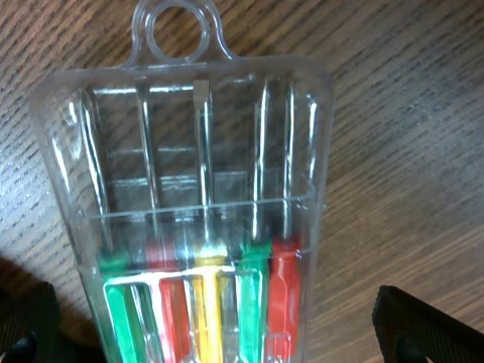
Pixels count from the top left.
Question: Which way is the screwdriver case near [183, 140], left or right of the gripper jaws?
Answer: left

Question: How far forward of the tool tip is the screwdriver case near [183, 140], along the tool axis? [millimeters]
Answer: Looks like 23 mm.

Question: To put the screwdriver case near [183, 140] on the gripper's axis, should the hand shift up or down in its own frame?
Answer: Move up.

